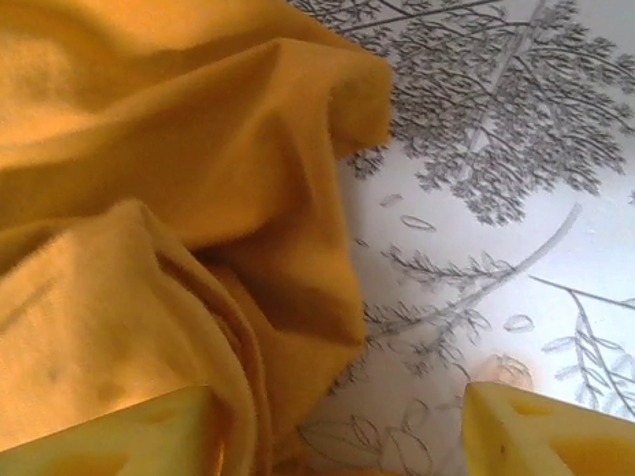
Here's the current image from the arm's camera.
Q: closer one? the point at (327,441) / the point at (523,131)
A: The nearer one is the point at (523,131).
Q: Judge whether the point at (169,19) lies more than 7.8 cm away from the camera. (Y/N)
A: Y
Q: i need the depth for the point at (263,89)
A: About 13.4 cm from the camera.
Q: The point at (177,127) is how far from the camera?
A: It's 13.8 cm away.
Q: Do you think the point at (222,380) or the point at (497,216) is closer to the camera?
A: The point at (222,380) is nearer the lens.
